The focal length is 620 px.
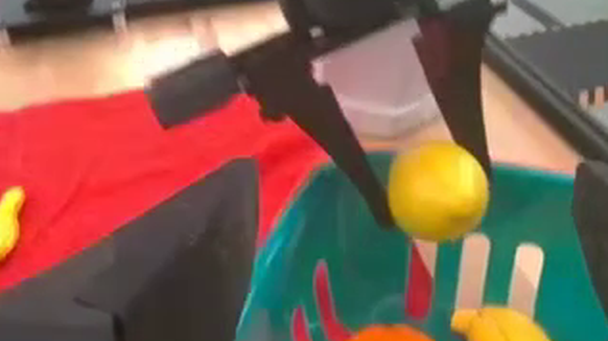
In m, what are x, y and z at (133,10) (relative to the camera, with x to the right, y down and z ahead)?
(-0.174, -0.165, 0.644)

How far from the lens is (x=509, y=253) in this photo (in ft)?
1.052

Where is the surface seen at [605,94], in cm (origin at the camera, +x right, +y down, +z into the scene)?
(99.8, -24.7, 197.3)

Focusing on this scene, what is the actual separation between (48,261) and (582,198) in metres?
0.347

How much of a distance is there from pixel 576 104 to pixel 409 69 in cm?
13.2

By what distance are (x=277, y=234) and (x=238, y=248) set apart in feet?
0.521

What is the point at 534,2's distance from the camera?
255.2 cm

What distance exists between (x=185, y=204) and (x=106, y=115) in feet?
1.443

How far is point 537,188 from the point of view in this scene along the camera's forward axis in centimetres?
29.9

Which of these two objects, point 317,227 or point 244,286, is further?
point 317,227

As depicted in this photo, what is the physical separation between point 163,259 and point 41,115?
0.476 m

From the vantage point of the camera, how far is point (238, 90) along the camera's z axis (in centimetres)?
24.8

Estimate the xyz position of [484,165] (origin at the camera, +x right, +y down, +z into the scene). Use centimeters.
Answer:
(8.3, -0.2, 28.3)

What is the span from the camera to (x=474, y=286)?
1.096 feet

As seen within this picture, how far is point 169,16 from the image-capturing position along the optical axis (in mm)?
656

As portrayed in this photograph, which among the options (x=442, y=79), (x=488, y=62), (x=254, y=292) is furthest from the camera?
(x=488, y=62)

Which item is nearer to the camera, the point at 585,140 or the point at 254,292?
the point at 254,292

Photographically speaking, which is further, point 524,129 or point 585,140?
point 524,129

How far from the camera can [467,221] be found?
26.0 cm

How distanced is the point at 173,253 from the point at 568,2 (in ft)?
9.241

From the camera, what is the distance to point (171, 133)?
482 millimetres

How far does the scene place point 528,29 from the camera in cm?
235.8

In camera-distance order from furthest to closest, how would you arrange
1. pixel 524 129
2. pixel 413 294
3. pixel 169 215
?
pixel 524 129 > pixel 413 294 > pixel 169 215
